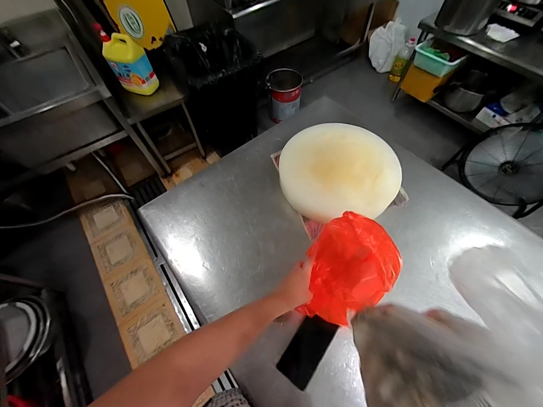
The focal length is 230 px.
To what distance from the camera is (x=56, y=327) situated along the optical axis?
1109 millimetres

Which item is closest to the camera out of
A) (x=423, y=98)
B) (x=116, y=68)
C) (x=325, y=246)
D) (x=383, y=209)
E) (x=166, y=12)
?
(x=325, y=246)

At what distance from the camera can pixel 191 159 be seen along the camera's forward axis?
5.925 feet

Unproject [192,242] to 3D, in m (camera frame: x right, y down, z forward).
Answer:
(-0.234, 0.118, 0.697)

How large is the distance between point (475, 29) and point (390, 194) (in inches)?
67.00

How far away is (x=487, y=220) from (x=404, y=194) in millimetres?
231

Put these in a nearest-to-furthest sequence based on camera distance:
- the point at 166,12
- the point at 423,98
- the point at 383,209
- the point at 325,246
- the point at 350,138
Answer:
the point at 325,246 < the point at 383,209 < the point at 350,138 < the point at 166,12 < the point at 423,98

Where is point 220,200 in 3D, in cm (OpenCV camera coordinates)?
(-16.7, -0.9, 76.2)

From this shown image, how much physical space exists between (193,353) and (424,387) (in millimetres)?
260

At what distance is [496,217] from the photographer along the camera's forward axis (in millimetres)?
697

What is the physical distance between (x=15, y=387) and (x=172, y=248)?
1.044 meters

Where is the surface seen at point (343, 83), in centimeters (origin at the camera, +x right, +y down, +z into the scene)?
(72.1, -120.2, 233.6)

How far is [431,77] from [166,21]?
6.079 feet

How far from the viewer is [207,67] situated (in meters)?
1.545

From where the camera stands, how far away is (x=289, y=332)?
561 mm

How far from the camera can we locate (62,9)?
1406 mm

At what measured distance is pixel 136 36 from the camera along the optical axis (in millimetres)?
1336

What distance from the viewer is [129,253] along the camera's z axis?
1.472m

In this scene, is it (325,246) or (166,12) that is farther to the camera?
(166,12)

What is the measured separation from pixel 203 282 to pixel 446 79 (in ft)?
7.278

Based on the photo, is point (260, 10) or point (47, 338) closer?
point (47, 338)

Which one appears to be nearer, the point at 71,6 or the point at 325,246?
the point at 325,246

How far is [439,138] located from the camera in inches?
72.83
